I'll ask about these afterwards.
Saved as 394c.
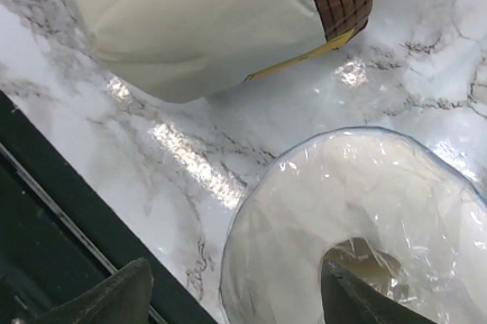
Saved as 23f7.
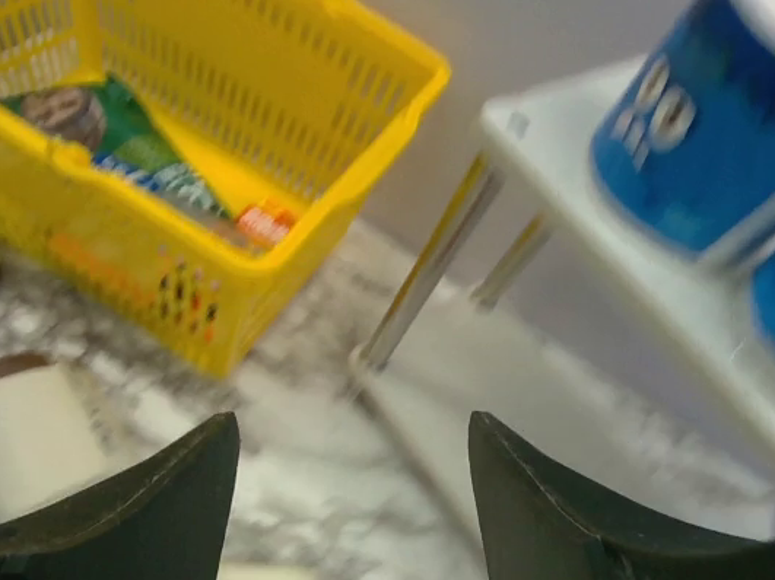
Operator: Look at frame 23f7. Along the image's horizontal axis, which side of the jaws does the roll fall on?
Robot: Left.
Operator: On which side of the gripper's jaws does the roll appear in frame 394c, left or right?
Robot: Right.
